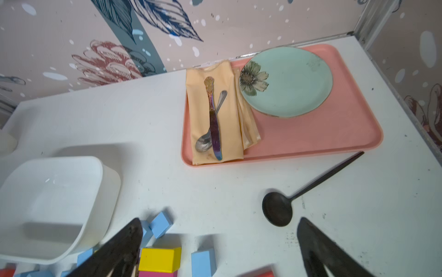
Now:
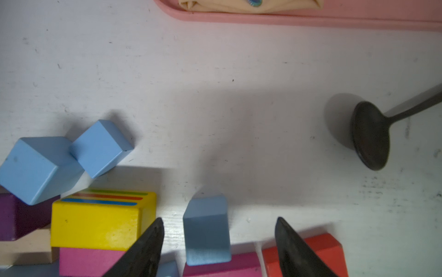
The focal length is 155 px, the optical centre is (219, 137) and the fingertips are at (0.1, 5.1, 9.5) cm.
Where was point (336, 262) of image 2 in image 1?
out of view
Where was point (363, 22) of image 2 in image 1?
[265, 159]
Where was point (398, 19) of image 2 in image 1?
[283, 154]
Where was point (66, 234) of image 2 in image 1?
[147, 264]
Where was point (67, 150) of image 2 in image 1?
[148, 226]
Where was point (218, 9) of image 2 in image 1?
[205, 163]
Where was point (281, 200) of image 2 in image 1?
[243, 250]
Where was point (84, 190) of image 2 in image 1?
[151, 245]
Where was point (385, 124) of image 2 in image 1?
[288, 201]
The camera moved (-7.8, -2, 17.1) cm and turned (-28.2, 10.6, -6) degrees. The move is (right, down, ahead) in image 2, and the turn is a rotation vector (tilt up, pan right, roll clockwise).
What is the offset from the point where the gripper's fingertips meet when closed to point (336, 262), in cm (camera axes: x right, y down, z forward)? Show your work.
Match in image 1: out of view, so can't triangulate
Estimated depth: about 11.7 cm
Right of the camera: about 8.9 cm
Down from the camera: about 8.8 cm
Offset = (right, down, depth) - fingertips = (8.9, 8.8, 11.7) - (0.1, 5.1, 9.5) = (8.8, 3.7, 2.2) cm
If I closed now, would that point be between the fingertips? no
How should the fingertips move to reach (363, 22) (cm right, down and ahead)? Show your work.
Match in image 1: (265, 159)
Lens distortion: small
With the camera's turn undone = (265, 159) rotated by (28.2, -10.6, 6) degrees = (238, 84)
Shift in x = 238 - 363 = -125 px
Pixels from centre = 238 - 219 = 19 px
Depth = (focal length * move right - pixels from centre * move ahead) / shift = (155 * (-7.8) - 19 * 17.1) / (-125) = (-1209 - 324.9) / (-125) = -1533.9 / (-125) = 12.3 cm
Right of the camera: about 11.4 cm
Down from the camera: about -8.5 cm
Offset = (right, down, depth) - fingertips = (11.4, -8.5, 12.3) - (0.1, 5.1, 9.5) = (11.3, -13.6, 2.8) cm
If I closed now, would that point be between the fingertips? no
